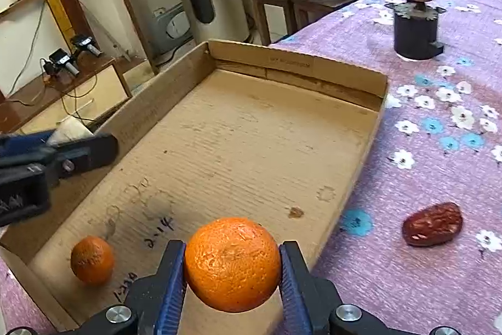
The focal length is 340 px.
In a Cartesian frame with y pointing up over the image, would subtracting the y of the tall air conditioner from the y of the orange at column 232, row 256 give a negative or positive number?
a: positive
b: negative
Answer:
b
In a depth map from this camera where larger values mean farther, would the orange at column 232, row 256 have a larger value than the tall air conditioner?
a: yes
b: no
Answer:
b
